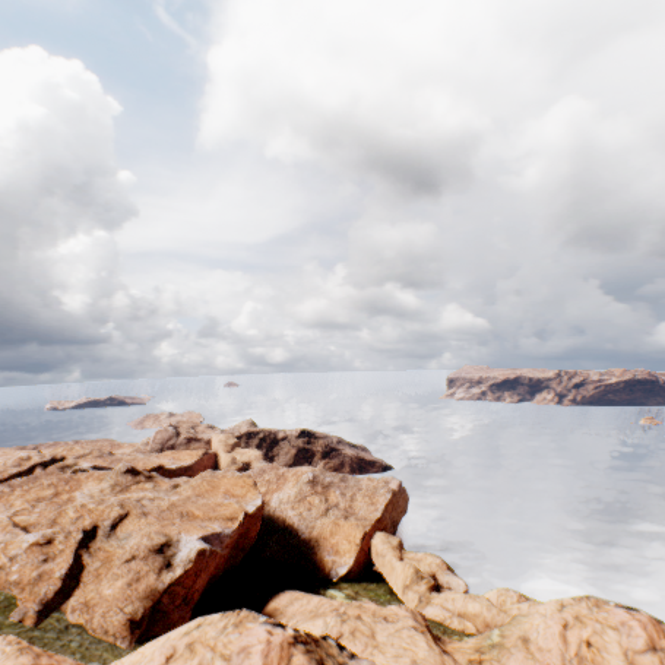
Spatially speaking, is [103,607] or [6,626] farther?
[103,607]

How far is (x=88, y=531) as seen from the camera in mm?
42110

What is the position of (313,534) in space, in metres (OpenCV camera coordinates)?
(-2.74, 26.43, 59.86)

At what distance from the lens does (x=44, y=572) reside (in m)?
35.6

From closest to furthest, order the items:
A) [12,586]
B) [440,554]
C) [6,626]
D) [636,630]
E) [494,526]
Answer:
[6,626] → [636,630] → [12,586] → [440,554] → [494,526]

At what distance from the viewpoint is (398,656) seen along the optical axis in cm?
3034

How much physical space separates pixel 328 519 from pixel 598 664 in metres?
36.4

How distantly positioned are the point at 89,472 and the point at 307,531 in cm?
3199

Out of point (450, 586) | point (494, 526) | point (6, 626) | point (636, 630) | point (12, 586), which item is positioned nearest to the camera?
point (6, 626)

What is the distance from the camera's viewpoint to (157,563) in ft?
119

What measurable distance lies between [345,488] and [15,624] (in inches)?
1854

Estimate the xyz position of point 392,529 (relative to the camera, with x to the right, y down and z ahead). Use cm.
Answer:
(826, 2892, 6771)

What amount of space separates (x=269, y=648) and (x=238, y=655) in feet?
4.94

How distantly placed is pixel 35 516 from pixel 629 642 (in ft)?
177

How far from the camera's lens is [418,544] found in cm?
6656

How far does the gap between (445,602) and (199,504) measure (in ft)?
89.4

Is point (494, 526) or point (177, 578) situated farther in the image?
point (494, 526)

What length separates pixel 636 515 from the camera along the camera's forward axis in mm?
78107

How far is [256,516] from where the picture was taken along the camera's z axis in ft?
166

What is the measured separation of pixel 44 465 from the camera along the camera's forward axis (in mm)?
73308

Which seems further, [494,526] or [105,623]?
[494,526]

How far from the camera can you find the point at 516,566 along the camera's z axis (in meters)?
60.3

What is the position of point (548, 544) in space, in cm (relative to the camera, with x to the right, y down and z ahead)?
(2961, 2993, 6680)
